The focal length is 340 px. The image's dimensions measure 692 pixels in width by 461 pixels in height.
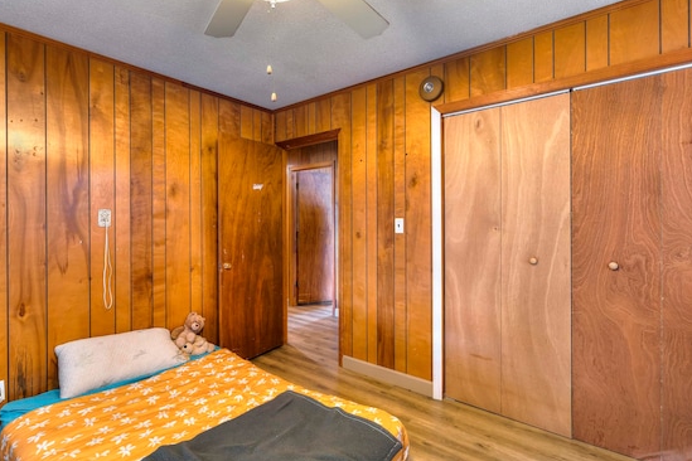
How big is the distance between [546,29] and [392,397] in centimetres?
264

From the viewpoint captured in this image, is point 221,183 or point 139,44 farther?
point 221,183

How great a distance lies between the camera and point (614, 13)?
190cm

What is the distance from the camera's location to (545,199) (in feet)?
6.91

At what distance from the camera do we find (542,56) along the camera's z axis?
83.3 inches

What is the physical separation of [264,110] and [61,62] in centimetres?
165

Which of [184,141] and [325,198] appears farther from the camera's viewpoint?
[325,198]

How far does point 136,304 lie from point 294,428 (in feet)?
5.54

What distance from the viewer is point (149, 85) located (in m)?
2.63

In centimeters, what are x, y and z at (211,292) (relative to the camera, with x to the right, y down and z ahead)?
(-120, 56, 304)

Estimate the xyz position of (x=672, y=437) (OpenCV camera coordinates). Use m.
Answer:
(1.67, 1.06, 1.76)

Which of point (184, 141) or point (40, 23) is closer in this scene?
point (40, 23)

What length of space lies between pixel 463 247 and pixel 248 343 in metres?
2.13

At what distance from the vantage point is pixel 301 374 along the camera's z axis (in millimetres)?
2922

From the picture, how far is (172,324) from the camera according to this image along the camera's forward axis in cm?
277

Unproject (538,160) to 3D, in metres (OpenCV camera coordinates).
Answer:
(1.19, -0.43, 2.12)

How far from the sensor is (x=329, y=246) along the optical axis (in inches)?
225

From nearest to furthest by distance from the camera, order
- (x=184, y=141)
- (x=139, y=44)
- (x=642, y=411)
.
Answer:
(x=642, y=411)
(x=139, y=44)
(x=184, y=141)

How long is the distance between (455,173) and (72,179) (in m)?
2.60

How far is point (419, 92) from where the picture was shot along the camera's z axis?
2.58 m

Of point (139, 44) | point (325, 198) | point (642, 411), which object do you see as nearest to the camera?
point (642, 411)

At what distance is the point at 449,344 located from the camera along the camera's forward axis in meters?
2.49

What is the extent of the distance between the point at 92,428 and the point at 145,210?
1.52 metres
